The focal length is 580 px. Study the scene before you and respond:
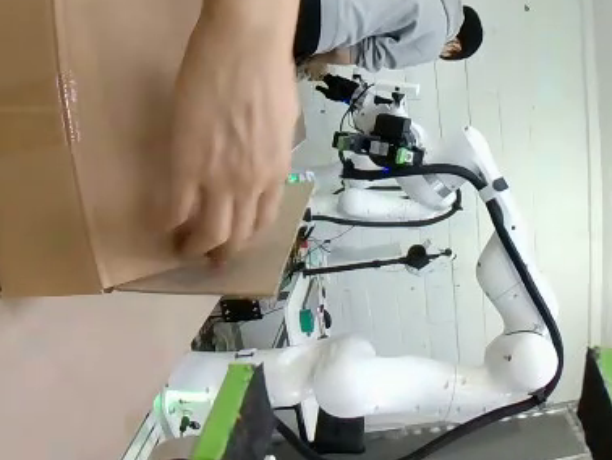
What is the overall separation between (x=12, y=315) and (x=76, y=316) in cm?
10.5

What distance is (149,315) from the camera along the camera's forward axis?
2.343 ft

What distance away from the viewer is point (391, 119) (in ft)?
3.149

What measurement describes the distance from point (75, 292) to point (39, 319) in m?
0.094

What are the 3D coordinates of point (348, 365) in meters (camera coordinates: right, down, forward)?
(0.068, 0.226, 0.957)

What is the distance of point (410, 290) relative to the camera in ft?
11.878

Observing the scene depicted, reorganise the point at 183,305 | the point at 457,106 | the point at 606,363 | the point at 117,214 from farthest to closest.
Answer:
the point at 457,106 → the point at 183,305 → the point at 117,214 → the point at 606,363

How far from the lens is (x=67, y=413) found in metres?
0.490

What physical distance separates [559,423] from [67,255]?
3.890 m

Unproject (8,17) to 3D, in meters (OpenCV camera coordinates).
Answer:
(-0.213, -0.144, 0.357)

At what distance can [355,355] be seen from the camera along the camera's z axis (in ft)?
3.217

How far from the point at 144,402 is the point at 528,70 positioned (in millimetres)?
3149

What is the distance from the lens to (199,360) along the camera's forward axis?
106.0cm

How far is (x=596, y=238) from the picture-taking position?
11.214 feet

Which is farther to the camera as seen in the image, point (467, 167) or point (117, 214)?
point (467, 167)

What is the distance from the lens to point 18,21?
35.7 cm

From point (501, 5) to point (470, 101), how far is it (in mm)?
602

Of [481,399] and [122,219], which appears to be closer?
[122,219]

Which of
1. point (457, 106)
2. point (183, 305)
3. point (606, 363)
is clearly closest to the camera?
point (606, 363)

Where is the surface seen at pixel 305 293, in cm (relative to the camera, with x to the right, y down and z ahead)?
(-0.7, 26.5, 241.7)

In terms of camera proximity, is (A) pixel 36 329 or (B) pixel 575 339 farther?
(B) pixel 575 339

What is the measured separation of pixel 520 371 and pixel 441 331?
9.489 ft

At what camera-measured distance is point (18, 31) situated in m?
0.359
